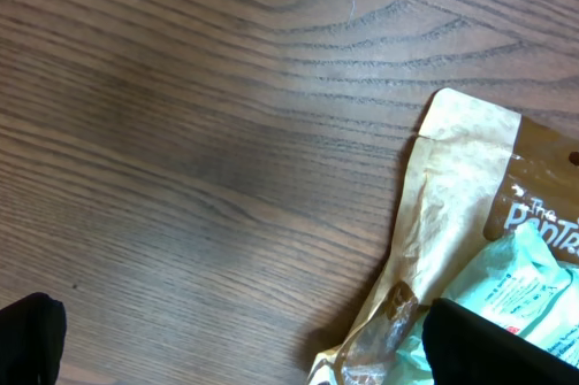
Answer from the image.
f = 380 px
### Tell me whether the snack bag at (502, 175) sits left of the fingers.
no

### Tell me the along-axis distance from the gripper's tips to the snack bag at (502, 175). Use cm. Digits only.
10.1

